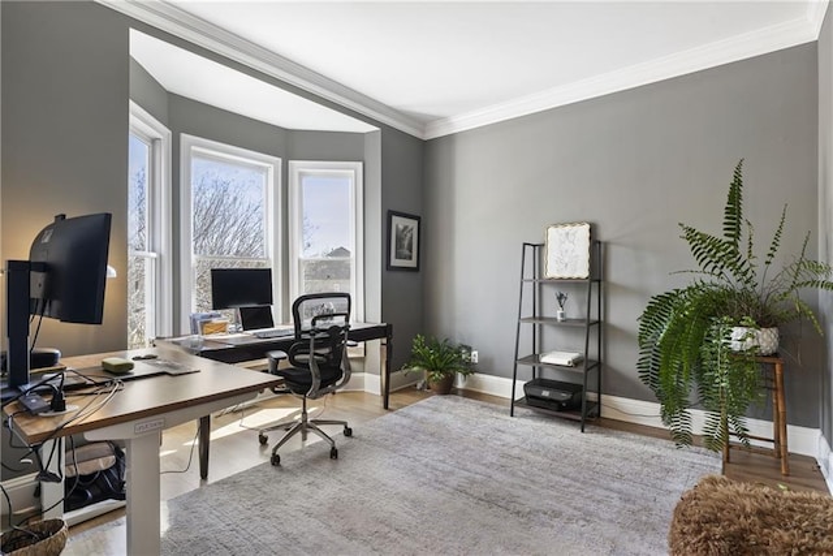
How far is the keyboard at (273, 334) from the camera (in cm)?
317.2
